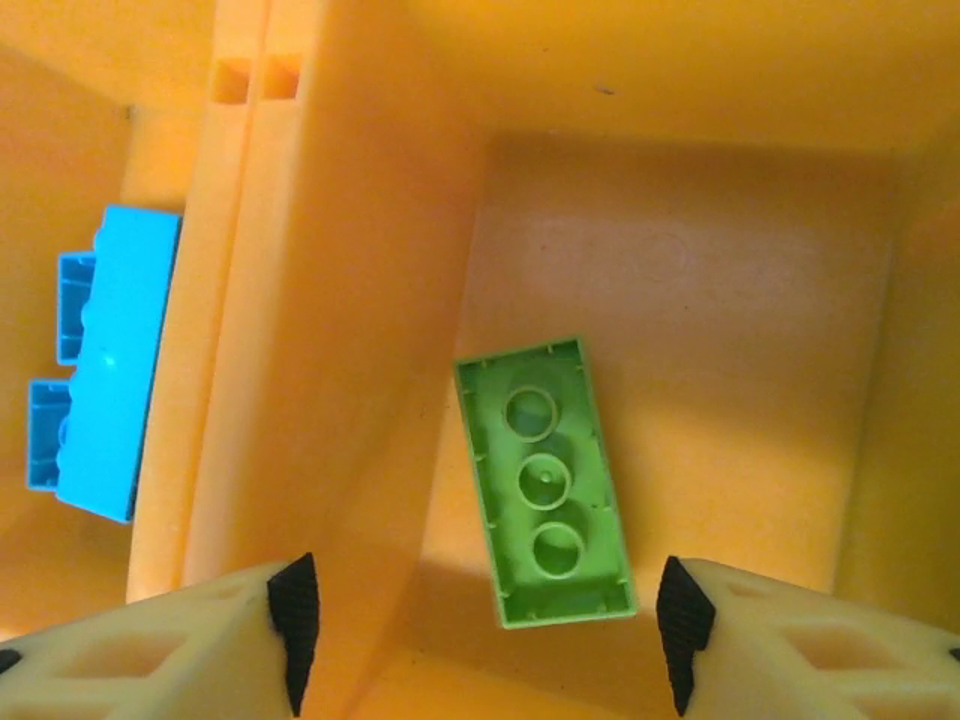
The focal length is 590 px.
### How far the fingers are from the lime brick near (548, 494), in mm?
47

